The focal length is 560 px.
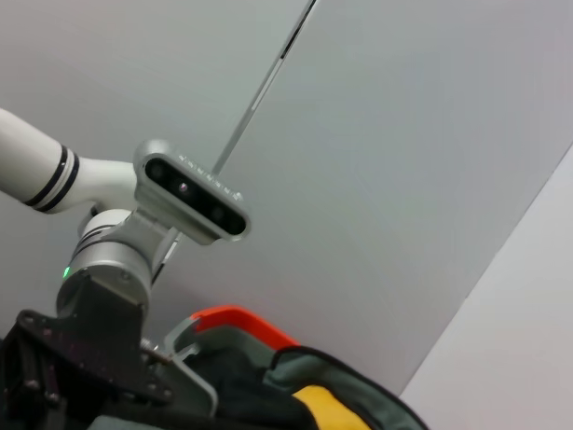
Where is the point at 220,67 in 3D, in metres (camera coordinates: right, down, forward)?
(-0.083, -0.185, 0.712)

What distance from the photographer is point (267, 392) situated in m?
0.568

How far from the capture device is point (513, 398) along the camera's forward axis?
2.186ft

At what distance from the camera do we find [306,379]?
0.706 m

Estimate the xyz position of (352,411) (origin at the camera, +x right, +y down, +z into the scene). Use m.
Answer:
(0.081, 0.240, 0.691)

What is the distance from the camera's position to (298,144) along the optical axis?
0.736 meters

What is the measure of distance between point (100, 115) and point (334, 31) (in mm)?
311

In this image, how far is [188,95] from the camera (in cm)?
71.5

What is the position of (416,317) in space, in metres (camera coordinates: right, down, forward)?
(0.184, 0.146, 0.802)

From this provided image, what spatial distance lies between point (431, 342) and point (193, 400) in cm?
42.8

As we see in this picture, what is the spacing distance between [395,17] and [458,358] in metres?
0.457

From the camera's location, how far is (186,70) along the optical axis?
0.709 metres

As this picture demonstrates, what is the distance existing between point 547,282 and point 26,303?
66.4cm

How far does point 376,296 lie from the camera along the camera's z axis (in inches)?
31.06

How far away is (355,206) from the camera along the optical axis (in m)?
0.759

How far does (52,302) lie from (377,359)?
45.1 centimetres

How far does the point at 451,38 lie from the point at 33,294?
634mm

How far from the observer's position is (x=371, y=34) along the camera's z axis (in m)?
0.718
